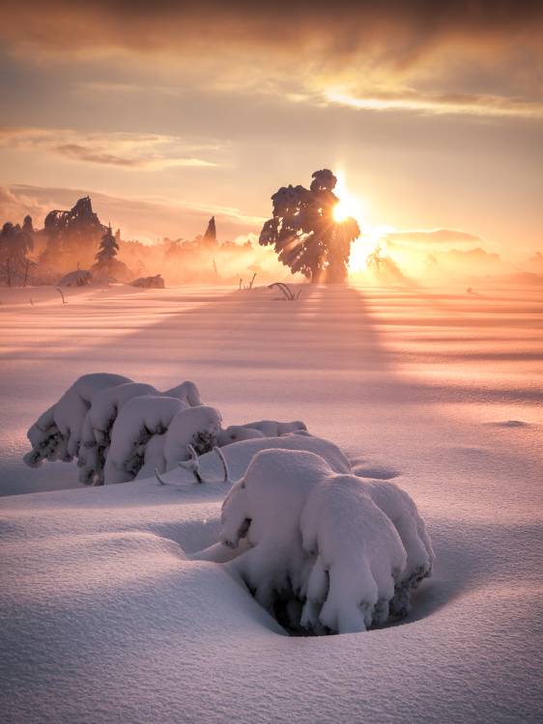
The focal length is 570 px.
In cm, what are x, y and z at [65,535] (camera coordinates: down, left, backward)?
(68, 81, -224)

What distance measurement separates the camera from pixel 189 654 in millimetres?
1482

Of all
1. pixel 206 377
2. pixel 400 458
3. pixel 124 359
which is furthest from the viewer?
pixel 124 359

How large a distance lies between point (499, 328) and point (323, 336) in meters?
4.34

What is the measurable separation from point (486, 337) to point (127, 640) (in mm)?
10826

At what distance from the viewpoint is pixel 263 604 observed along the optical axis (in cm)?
194

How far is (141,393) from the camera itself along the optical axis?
3.77 meters

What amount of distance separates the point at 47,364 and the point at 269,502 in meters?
6.80

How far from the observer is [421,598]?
6.73 ft

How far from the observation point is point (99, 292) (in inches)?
1206

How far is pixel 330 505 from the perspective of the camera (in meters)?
1.85

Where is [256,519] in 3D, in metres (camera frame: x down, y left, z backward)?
(0.57, 0.05, -2.05)

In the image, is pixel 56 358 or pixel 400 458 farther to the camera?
pixel 56 358

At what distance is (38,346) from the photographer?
32.6 ft

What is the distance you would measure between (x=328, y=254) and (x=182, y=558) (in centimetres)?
3602

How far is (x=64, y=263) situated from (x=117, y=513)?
5752 cm

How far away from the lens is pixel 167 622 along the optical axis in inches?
64.2

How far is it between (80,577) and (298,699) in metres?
0.84

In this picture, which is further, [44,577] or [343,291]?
[343,291]

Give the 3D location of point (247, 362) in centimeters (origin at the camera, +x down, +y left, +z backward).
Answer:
(1, 35, -834)

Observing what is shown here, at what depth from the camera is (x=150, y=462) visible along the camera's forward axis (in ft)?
11.4

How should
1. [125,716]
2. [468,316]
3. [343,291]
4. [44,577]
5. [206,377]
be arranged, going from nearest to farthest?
[125,716]
[44,577]
[206,377]
[468,316]
[343,291]
